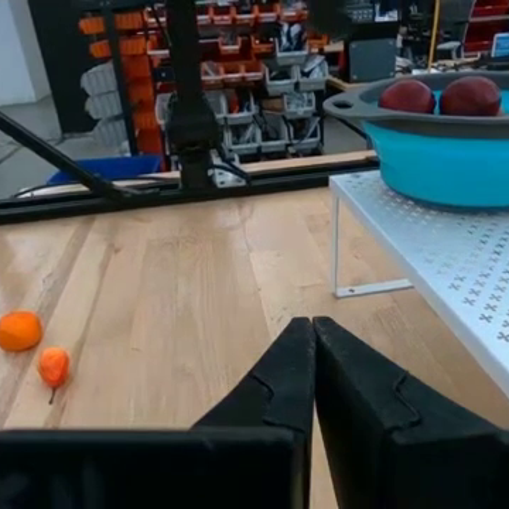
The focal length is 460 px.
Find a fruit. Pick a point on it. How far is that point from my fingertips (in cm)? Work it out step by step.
Where the fingertips would meet: pixel (308, 336), depth ~ 10.9 cm
Fruit: pixel (470, 96), depth ~ 36.7 cm
Forward = object depth - fingertip depth = 36.7 - 10.9 = 25.8 cm
Right of the fingertips ~ 15.5 cm
Down from the fingertips ~ -14.8 cm
Straight-line distance = sqrt(forward**2 + right**2 + down**2) = sqrt(25.8**2 + 15.5**2 + (-14.8)**2) = 33.5 cm
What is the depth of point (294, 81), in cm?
230.4
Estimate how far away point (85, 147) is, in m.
3.60
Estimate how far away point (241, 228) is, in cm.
69.1
